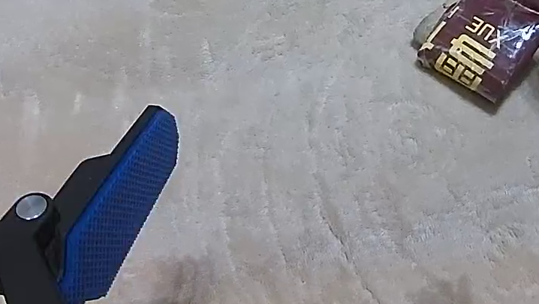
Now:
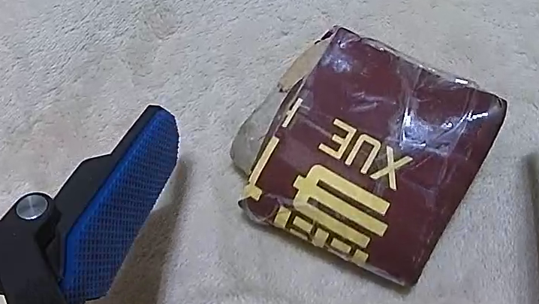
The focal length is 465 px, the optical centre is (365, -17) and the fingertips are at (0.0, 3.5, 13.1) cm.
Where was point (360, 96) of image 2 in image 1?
[487, 8]
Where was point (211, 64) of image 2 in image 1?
out of view
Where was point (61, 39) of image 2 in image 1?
out of view
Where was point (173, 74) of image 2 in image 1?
out of view
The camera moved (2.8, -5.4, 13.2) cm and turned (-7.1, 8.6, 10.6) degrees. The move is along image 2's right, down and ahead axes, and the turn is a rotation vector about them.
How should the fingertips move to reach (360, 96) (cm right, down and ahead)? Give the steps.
In image 1: (487, 8)
Lens distortion: small
With the camera's turn undone = (487, 8) rotated by (7.1, -8.6, -10.6) degrees = (412, -65)
Shift in y = -65 - 96 = -161 px
Pixels from centre = -65 - (-17) = -48 px
Depth = (focal length * move down - pixels from centre * move ahead) / shift = (465 * (-5.4) - (-48) * 13.2) / (-161) = (-2511 - (-633.6)) / (-161) = -1877.4 / (-161) = 11.7 cm
Right of the camera = (x - centre x) * depth / focal length = (360 - 365) * 11.7 / 465 = -0.1 cm
Down from the camera = (y - centre y) * depth / focal length = (96 - (-17)) * 11.7 / 465 = 2.8 cm
Offset = (right, down, depth) - fingertips = (-0.1, 2.8, 11.7) - (0.0, 3.5, 13.1) = (-0.1, -0.7, -1.4) cm
Would the fingertips close on that exact spot? yes
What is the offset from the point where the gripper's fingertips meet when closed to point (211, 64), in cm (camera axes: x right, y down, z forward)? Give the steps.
In image 1: out of view, so can't triangulate
Depth ~ 14.2 cm
Right of the camera ~ -4.9 cm
Down from the camera ~ 2.6 cm
Offset = (right, down, depth) - fingertips = (-4.9, 2.6, 14.2) - (0.0, 3.5, 13.1) = (-4.9, -0.9, 1.1) cm
Would the fingertips close on that exact spot? maybe
